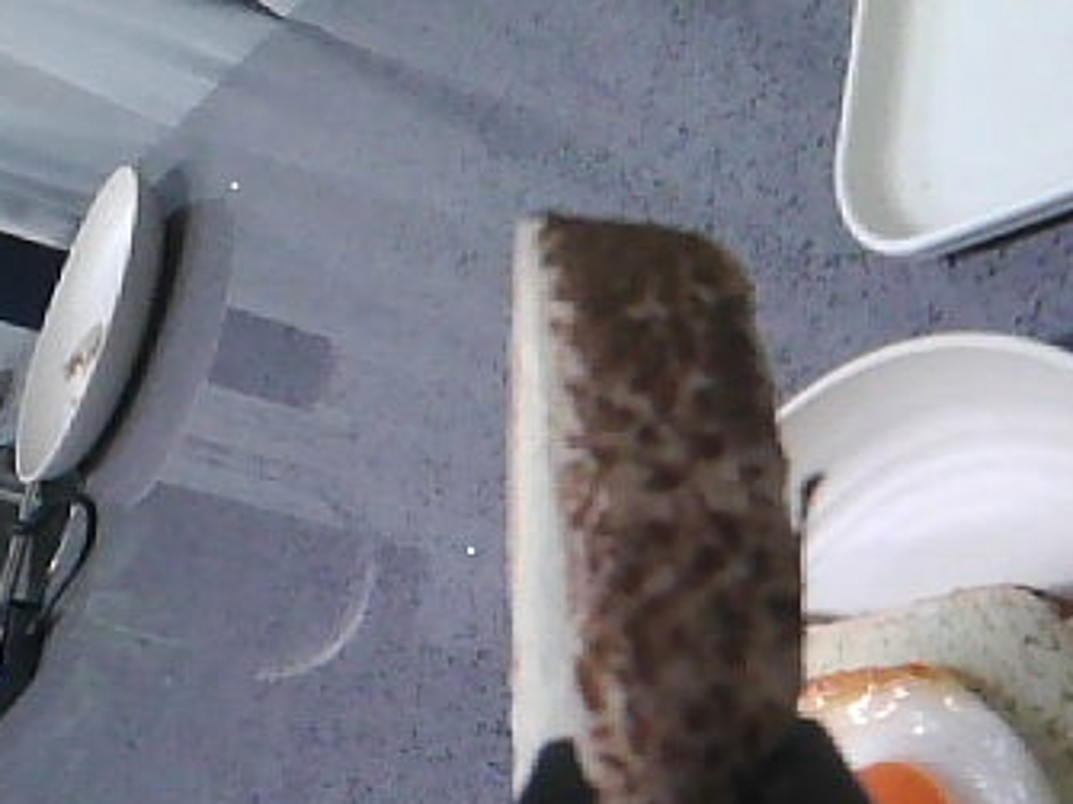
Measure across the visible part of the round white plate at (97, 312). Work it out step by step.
Real size ≈ 19.0 cm
Edge pixels: (40, 479), (143, 193)
Size in pixels = √((143 - 40)² + (479 - 193)²) = 304 px
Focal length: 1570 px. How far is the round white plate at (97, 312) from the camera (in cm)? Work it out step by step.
Distance = focal length · real size / size in pixels = 1570 · 19.0 / 304 = 98.1 cm
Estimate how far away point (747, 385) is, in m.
0.105
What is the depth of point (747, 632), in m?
0.099
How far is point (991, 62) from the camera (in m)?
0.358
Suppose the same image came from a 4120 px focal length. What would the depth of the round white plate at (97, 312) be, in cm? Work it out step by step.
Distance = focal length · real size / size in pixels = 4120 · 19.0 / 304 = 257.5 cm
